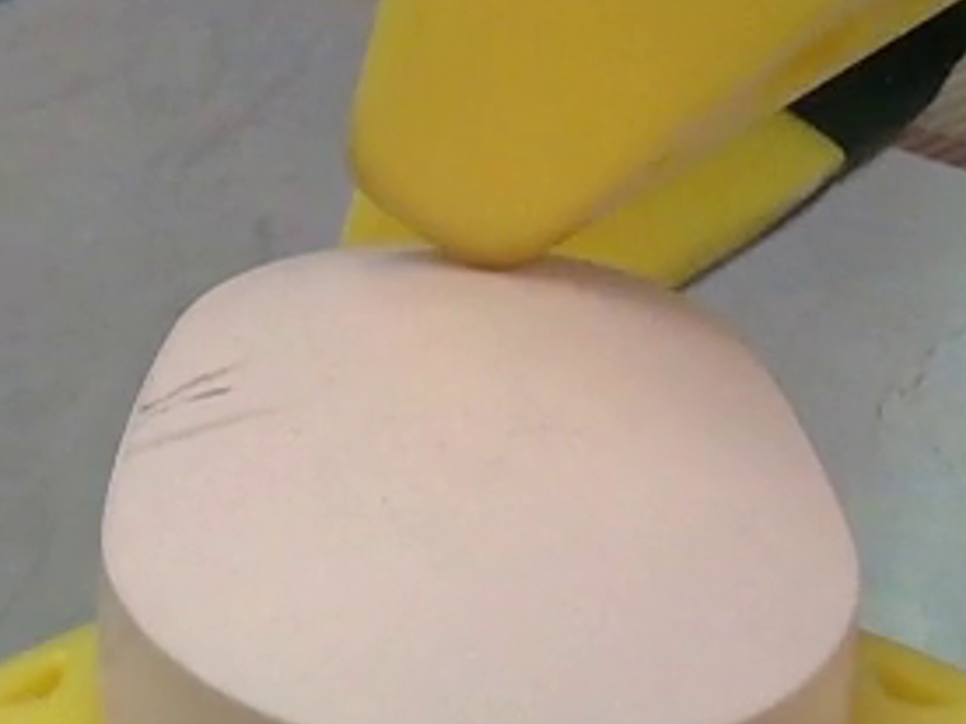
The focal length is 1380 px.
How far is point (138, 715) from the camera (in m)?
0.062
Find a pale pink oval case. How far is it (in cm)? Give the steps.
Pixel: (484, 582)
Edge pixels: (103, 640), (852, 640)
Size in pixels = 852 − 103 = 749 px
Physical size ≈ 3.4 cm
Depth = focal length × physical size / size in pixels = 1380 × 3.4 / 749 = 6.3 cm
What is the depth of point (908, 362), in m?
0.572
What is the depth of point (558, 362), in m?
0.081
